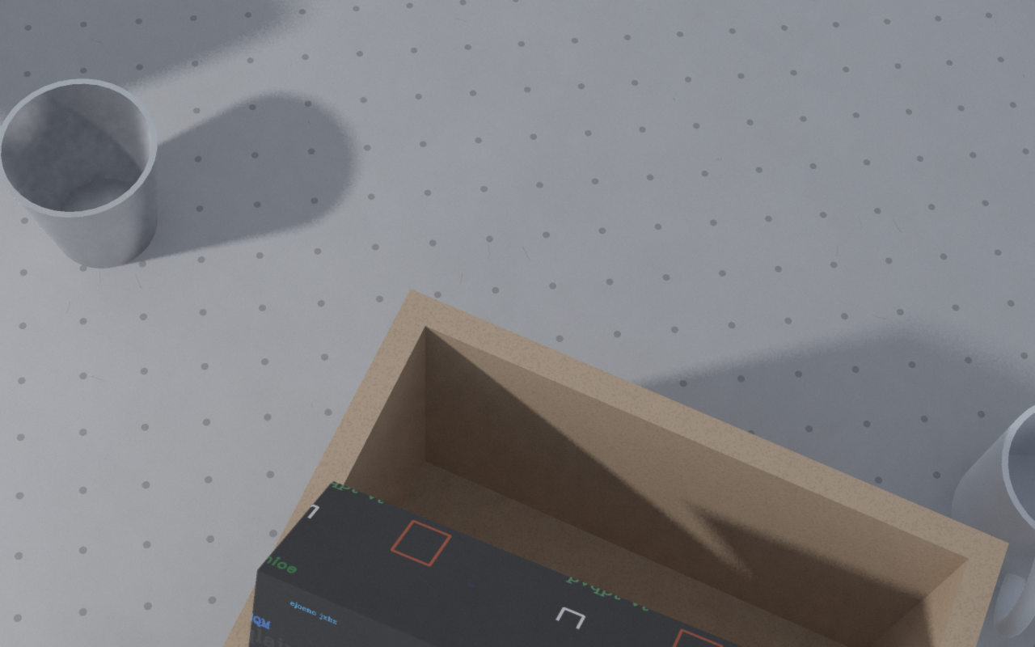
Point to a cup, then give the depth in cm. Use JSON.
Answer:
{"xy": [84, 169], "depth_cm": 85.3}

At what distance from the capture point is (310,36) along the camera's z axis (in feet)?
2.993

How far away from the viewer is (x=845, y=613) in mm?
742

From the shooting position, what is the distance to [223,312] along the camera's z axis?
0.840 metres

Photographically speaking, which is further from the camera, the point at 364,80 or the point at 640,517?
the point at 364,80

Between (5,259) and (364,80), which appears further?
(364,80)

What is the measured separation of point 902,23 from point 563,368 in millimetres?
402

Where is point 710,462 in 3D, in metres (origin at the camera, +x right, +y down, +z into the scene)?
(0.079, 0.056, 0.655)

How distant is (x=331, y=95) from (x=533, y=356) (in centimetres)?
30.2

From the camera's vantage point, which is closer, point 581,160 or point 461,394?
point 461,394

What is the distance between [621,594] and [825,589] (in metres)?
0.108

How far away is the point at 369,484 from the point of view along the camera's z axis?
68.2cm

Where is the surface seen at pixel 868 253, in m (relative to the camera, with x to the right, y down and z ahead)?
(0.191, -0.038, 0.874)

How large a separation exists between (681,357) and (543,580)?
0.940 feet

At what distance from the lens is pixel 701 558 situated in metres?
0.761

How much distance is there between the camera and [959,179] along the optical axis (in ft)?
2.942

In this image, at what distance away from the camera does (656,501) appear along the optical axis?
720 millimetres

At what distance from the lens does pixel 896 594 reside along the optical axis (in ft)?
2.280
